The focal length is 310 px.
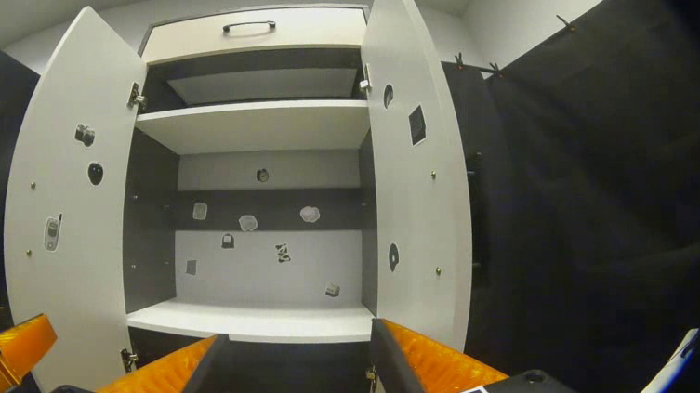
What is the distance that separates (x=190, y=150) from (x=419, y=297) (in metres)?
0.693

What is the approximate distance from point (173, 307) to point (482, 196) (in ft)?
3.533

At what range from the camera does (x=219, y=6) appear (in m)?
1.459

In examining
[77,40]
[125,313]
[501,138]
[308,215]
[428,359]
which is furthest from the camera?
[501,138]

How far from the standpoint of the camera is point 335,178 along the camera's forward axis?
81.8 centimetres

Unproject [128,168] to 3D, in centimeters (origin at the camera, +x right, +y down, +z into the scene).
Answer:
(-42.1, -6.6, 45.3)

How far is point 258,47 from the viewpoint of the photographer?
519 millimetres

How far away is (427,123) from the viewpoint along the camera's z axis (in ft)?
0.999

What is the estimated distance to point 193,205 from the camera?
2.418ft

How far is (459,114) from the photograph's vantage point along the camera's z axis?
1.119 m

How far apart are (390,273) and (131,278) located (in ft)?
1.615

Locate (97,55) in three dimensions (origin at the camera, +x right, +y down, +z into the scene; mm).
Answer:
(-392, -276, 296)

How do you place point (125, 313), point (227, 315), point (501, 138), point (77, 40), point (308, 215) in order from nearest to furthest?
point (77, 40) → point (125, 313) → point (227, 315) → point (308, 215) → point (501, 138)

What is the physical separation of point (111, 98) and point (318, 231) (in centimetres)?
61.8

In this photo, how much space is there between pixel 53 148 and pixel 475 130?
1.268 m

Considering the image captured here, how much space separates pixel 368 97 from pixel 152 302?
704 mm

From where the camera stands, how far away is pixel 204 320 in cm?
50.2

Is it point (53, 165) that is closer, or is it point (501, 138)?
point (53, 165)

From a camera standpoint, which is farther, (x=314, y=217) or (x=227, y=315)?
(x=314, y=217)

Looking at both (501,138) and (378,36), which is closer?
(378,36)

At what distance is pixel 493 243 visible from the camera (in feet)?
3.329

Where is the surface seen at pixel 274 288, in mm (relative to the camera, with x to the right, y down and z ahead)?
(-196, 283, 744)

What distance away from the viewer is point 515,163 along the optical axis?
1.074 meters
